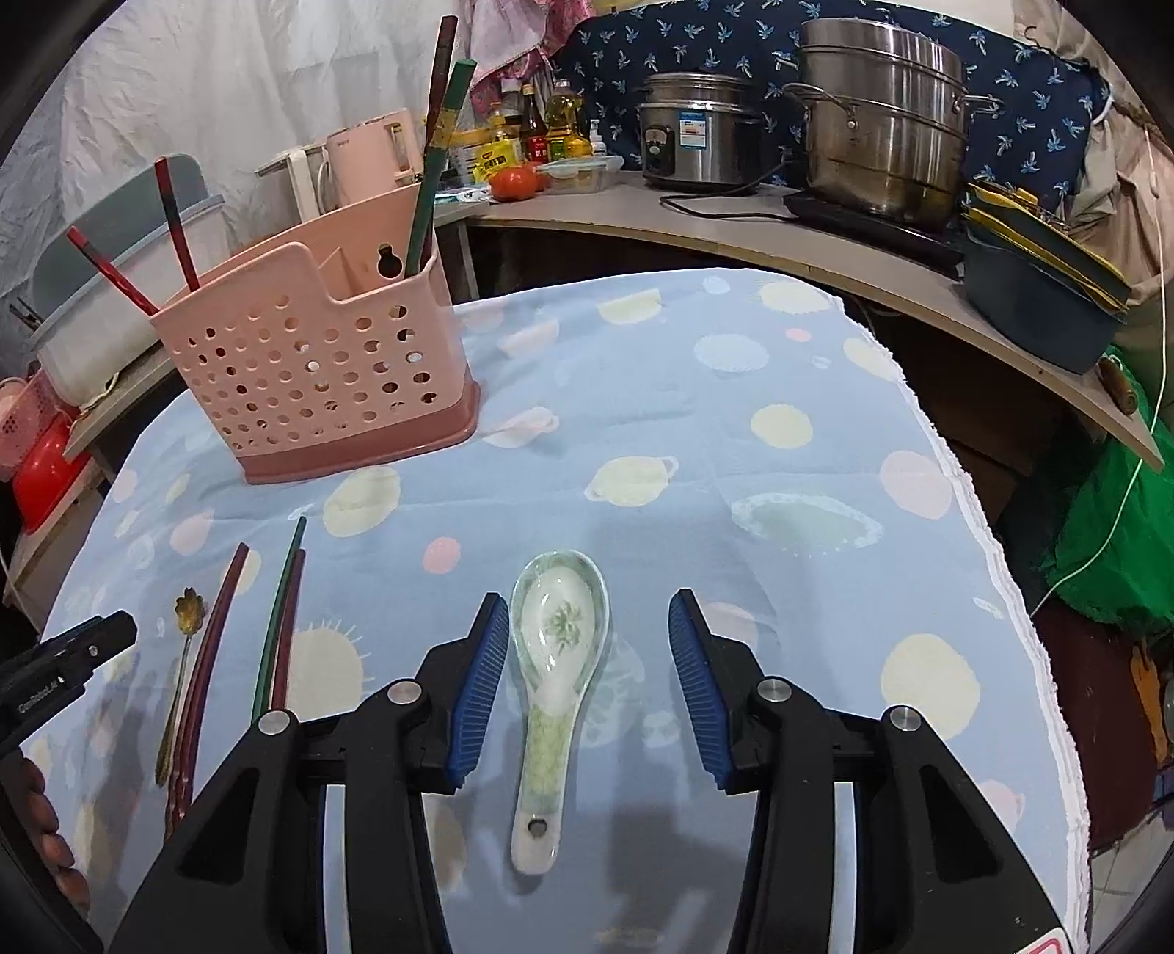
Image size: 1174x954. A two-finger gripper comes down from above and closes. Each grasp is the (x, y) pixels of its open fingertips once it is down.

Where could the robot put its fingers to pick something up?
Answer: [[496, 772], [608, 781]]

